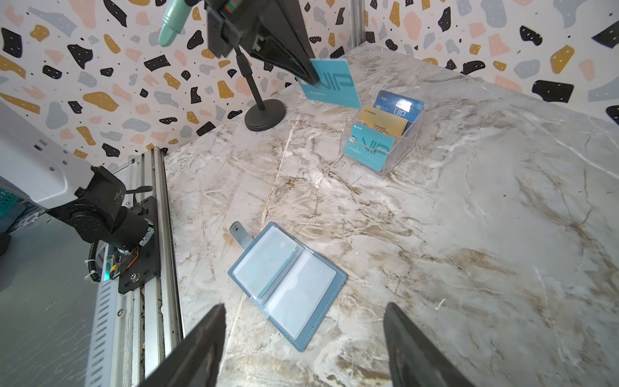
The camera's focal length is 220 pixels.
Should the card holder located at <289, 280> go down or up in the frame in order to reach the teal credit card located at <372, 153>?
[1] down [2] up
2
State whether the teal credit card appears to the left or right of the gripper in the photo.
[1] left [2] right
2
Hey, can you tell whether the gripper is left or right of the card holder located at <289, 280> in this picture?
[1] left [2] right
2
